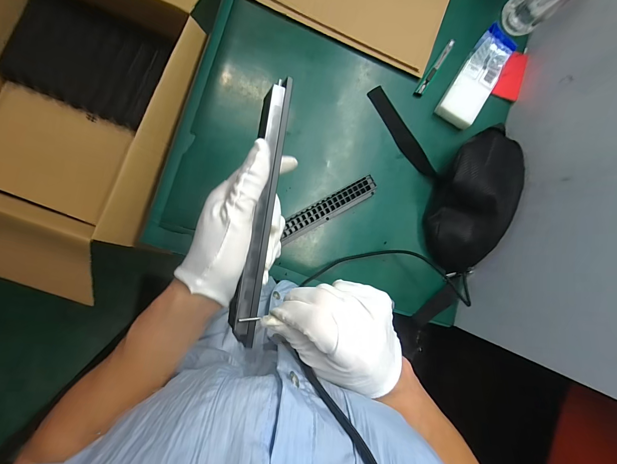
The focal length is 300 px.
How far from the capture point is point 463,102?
0.576m

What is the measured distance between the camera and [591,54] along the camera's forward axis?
470 mm

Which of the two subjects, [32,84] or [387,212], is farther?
[32,84]

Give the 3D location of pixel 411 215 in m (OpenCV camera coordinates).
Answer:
(0.201, -0.033, 0.589)

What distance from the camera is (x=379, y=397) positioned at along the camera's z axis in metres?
0.252

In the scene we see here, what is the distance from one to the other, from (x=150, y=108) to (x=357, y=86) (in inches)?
16.18

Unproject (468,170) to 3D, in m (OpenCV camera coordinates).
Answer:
(0.279, -0.106, 0.522)

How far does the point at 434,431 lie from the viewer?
0.285 m

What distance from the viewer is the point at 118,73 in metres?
0.706

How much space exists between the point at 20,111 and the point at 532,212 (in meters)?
1.077

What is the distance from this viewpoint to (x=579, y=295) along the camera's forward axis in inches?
15.97

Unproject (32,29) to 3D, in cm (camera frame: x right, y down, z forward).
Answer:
(-64.8, -47.5, 70.7)

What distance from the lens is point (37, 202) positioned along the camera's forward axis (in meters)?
0.716

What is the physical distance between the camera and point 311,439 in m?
0.182

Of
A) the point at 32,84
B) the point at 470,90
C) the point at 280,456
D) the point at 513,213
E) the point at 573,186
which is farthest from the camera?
the point at 32,84

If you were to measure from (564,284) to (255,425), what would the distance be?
0.470m

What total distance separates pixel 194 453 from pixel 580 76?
0.692 m

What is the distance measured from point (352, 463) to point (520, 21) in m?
0.829

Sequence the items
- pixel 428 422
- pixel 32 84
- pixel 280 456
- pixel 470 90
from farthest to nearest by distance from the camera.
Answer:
1. pixel 32 84
2. pixel 470 90
3. pixel 428 422
4. pixel 280 456

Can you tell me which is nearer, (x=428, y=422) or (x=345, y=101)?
(x=428, y=422)

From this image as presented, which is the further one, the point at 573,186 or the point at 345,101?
the point at 345,101

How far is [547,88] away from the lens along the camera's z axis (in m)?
0.535

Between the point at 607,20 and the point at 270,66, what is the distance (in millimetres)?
538
